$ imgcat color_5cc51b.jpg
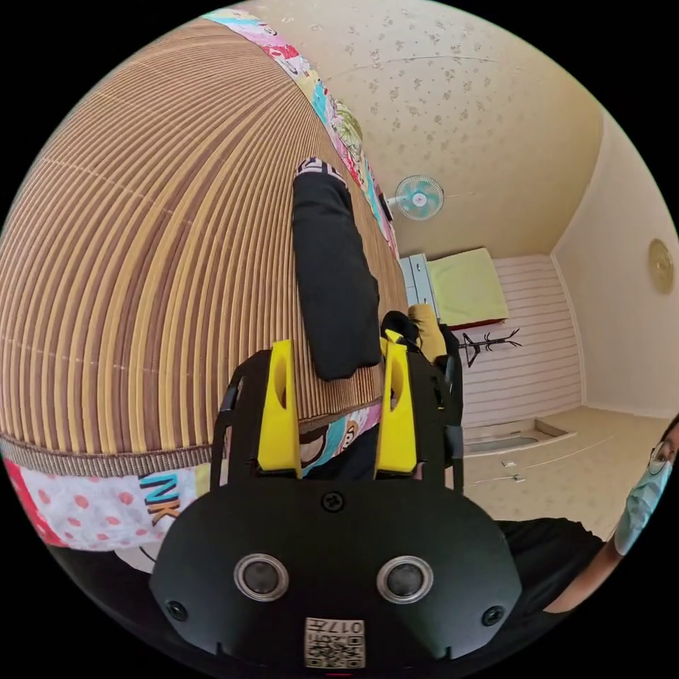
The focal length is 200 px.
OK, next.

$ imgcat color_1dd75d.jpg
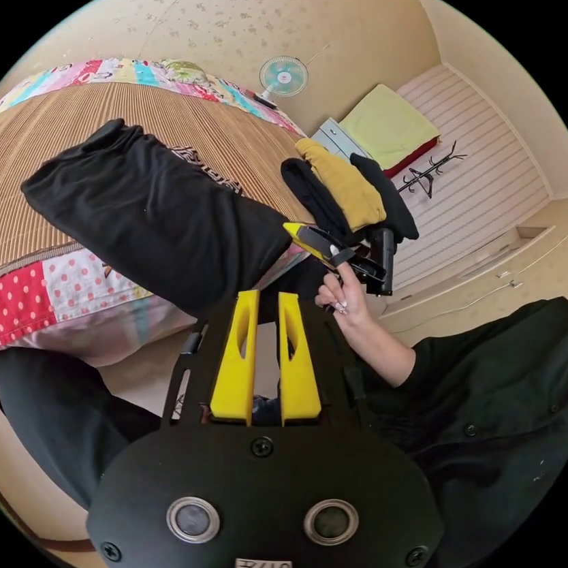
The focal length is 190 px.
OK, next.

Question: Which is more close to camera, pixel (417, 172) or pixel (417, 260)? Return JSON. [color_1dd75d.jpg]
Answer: {"answer": "pixel (417, 172)"}

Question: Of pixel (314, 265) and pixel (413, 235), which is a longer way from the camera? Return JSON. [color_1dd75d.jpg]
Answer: {"answer": "pixel (413, 235)"}

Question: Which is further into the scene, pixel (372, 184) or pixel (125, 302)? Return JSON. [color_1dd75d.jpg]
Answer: {"answer": "pixel (372, 184)"}

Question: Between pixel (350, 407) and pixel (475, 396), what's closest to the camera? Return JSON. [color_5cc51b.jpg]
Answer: {"answer": "pixel (350, 407)"}

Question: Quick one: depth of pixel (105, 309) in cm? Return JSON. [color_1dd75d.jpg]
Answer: {"answer_cm": 21}

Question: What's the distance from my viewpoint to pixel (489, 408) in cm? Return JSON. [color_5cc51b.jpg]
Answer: {"answer_cm": 215}

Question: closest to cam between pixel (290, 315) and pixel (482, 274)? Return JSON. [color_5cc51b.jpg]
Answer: {"answer": "pixel (290, 315)"}

